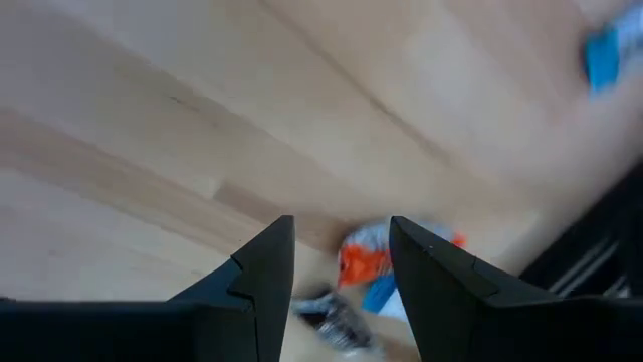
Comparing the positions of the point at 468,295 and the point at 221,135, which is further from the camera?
the point at 221,135

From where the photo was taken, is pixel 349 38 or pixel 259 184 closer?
pixel 349 38

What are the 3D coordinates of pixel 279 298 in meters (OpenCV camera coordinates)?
(-0.010, 0.030, 0.081)

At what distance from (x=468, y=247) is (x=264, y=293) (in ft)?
0.606

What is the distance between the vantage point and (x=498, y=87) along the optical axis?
0.541ft

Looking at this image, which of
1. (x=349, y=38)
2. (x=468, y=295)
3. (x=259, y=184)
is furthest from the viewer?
(x=259, y=184)

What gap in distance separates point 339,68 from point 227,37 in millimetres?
48

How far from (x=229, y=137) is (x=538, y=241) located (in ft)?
0.712

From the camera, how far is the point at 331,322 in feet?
0.677

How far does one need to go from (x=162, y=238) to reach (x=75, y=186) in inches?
1.76

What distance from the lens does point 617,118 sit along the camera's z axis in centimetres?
18.9

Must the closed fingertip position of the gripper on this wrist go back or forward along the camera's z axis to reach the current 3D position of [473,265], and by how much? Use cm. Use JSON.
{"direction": "back", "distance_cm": 3.8}

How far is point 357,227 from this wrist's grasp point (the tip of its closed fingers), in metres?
0.080

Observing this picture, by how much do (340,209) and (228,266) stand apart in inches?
4.43

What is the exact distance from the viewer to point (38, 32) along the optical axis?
11.7cm

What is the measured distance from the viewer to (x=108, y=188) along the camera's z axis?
0.149m

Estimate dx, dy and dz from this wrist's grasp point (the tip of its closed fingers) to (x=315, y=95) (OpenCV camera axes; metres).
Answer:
(-0.012, -0.056, 0.039)

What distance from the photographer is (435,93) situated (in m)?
0.159

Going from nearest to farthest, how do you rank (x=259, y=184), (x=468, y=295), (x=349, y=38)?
(x=468, y=295) → (x=349, y=38) → (x=259, y=184)

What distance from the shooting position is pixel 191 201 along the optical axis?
160 millimetres

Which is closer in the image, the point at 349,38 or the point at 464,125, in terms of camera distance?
the point at 349,38

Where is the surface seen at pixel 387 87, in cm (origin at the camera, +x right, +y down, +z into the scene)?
(3.2, -4.3, 15.3)

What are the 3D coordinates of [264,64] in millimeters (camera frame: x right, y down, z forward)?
(-23, -48, 138)

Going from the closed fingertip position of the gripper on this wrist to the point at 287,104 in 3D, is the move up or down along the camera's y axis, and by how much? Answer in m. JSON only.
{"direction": "up", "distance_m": 0.052}

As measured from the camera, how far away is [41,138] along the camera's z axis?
13.3cm

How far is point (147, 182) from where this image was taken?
0.495ft

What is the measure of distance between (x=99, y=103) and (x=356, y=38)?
0.109 m
